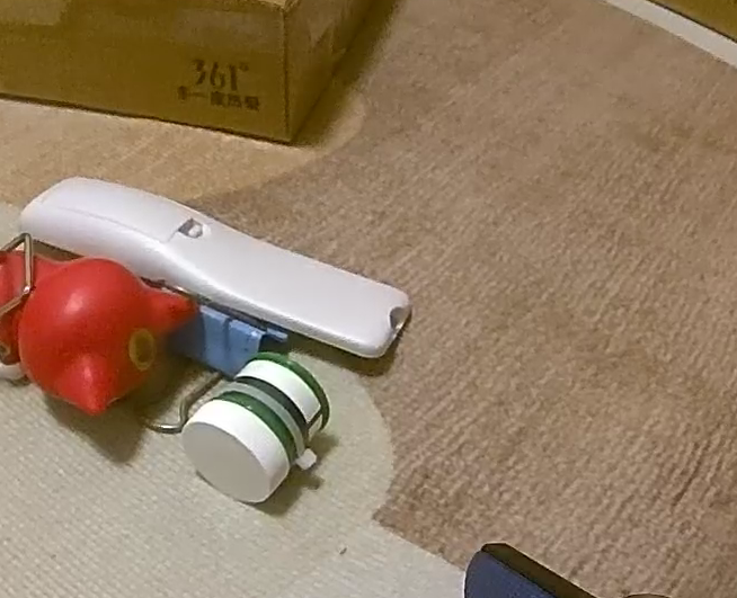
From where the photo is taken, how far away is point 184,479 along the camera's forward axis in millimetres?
241

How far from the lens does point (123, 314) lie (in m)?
0.24

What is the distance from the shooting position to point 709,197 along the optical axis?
0.35m

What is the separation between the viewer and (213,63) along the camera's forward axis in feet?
1.09

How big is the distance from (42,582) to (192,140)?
206 millimetres

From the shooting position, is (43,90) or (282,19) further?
(43,90)

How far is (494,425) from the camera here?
0.26m

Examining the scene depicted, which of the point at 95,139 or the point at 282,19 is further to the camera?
the point at 95,139

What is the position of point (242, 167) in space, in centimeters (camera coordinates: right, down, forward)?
(-5.1, -5.5, 34.4)

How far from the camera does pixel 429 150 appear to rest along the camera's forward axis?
359 millimetres

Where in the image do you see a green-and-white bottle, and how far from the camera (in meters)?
(259, 430), 0.222 meters

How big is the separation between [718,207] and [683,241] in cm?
3.4

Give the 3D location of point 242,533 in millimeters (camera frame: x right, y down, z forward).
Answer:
(-34, 66, 230)

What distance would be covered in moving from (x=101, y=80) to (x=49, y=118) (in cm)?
3.4

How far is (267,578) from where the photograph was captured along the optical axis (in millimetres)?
221

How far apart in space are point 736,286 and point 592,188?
0.245 feet

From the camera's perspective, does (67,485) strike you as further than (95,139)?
No

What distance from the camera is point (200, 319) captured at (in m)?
0.26
